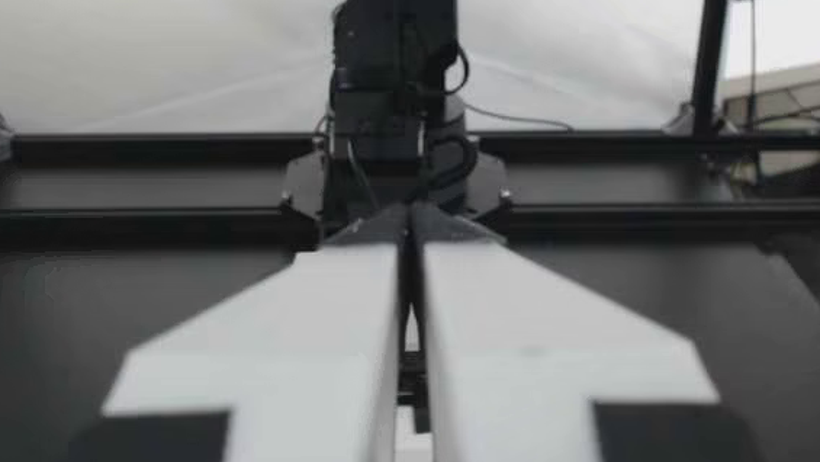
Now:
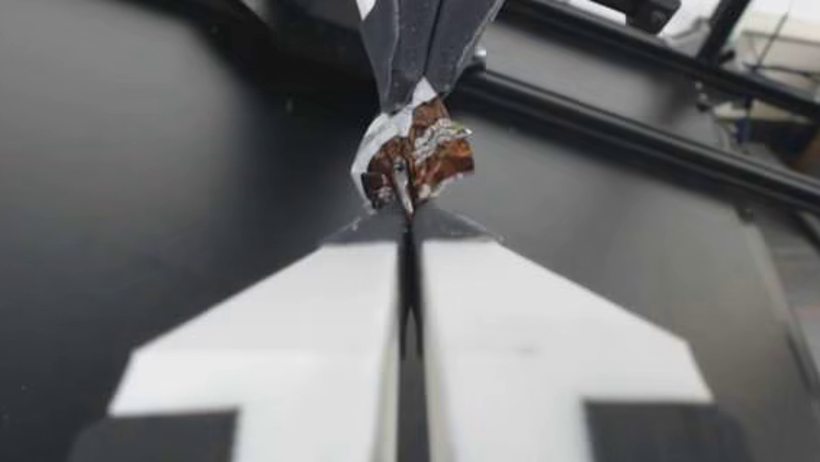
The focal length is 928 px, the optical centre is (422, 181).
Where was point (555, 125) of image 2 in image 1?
[585, 229]
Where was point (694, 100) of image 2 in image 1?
[705, 171]
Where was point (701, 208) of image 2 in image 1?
[726, 254]
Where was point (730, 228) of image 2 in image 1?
[755, 262]
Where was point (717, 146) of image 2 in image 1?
[727, 200]
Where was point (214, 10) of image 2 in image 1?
[295, 233]
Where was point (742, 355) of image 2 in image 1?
[784, 356]
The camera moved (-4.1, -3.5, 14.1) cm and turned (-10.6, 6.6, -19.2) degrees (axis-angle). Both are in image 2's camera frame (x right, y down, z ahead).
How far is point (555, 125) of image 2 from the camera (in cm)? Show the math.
Same point in image 1: (585, 229)
Lens distortion: small
Corrected for the turn = (585, 229) rotated by (10.6, -6.6, 19.2) degrees = (482, 93)
Disparity in x = 482 - 555 = -73 px
Pixels from centre = 482 - 422 = 60 px
Depth = (focal length * move right - pixels from centre * move ahead) / disparity = (928 * (-4.1) - 60 * 14.1) / (-73) = (-3804.8 - 846) / (-73) = -4650.8 / (-73) = 63.7 cm
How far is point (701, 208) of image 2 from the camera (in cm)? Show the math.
Same point in image 1: (726, 254)
Lens distortion: small
Corrected for the turn = (726, 254) rotated by (10.6, -6.6, 19.2) degrees = (600, 161)
Disparity in x = 600 - 701 = -101 px
Pixels from centre = 600 - 422 = 178 px
Depth = (focal length * move right - pixels from centre * move ahead) / disparity = (928 * (-4.1) - 178 * 14.1) / (-101) = (-3804.8 - 2509.8) / (-101) = -6314.6 / (-101) = 62.5 cm
